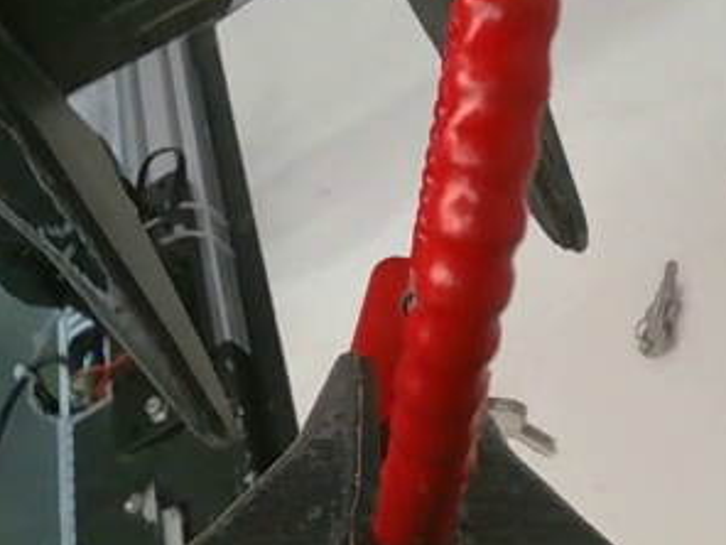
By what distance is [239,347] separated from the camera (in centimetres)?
60.8

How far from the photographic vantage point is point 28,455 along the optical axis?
2.157ft

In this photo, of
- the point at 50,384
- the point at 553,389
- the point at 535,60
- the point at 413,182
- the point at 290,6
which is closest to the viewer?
the point at 535,60

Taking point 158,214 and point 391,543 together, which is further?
point 158,214

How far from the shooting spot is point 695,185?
500mm

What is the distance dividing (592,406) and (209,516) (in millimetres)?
212

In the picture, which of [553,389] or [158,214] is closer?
[553,389]

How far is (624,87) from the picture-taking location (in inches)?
21.93

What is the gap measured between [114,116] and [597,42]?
38.8cm

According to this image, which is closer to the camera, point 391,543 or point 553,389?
point 391,543

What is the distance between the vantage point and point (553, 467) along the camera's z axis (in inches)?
18.29

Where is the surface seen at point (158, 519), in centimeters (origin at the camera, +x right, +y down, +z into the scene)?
(-10.8, 13.1, 57.0)

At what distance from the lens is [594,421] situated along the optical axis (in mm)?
465

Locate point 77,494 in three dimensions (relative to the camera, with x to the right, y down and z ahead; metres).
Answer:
(-0.162, 0.126, 0.614)

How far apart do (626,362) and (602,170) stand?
0.113 metres

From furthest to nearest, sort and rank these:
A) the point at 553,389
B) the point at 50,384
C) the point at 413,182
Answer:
1. the point at 50,384
2. the point at 413,182
3. the point at 553,389

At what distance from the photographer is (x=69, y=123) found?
17.7 cm

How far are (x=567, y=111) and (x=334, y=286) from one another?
0.161 meters

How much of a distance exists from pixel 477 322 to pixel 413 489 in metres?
0.016

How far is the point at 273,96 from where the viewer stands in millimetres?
725

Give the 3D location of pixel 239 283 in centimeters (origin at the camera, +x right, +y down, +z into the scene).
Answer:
(-7.4, 0.6, 64.7)

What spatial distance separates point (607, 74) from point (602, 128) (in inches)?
1.47

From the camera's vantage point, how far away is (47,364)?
69.1 centimetres
